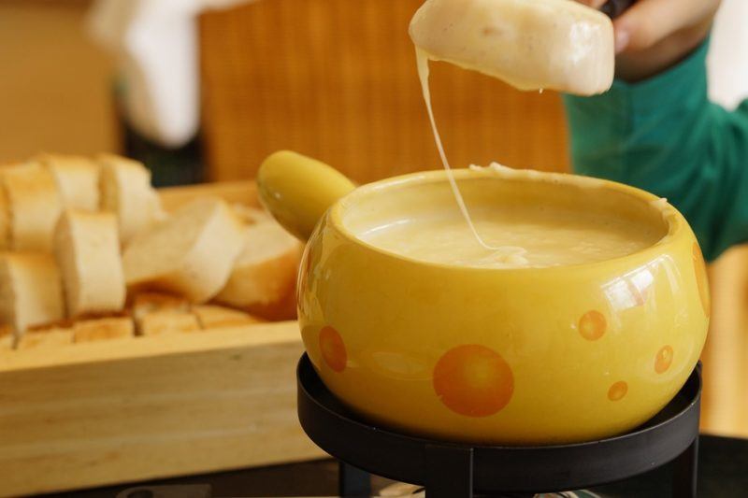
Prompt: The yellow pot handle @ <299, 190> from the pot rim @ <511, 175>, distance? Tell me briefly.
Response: About 4.4in apart.

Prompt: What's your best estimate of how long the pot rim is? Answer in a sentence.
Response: My estimate is 6.9in.

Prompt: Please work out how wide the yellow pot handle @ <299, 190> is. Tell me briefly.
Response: 1.6in

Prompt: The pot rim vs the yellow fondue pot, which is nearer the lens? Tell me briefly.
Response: The yellow fondue pot, by the look of it.

